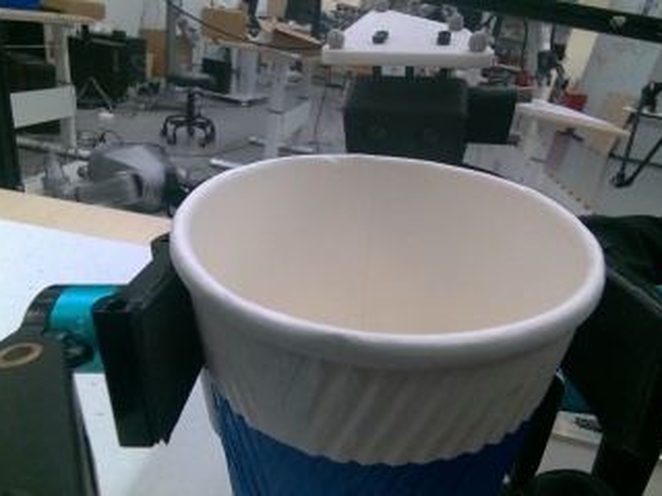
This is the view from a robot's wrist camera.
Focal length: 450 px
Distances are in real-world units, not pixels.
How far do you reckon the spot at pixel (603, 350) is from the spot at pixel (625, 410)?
1.1 cm
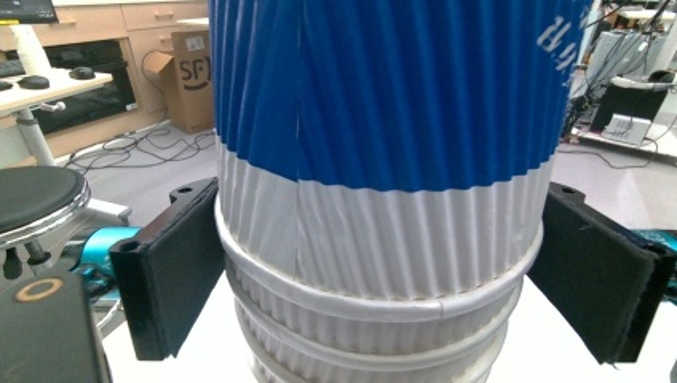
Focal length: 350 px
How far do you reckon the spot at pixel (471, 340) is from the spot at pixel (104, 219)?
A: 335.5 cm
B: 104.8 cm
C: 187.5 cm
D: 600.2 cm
C
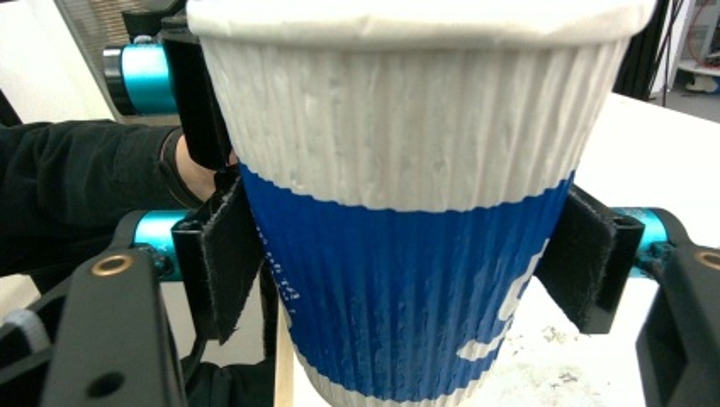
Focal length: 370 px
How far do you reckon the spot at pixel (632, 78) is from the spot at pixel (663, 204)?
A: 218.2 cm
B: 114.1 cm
B
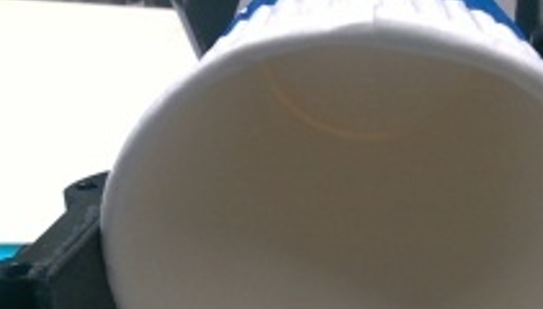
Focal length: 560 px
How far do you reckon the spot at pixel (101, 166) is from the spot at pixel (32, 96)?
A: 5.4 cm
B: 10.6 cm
B
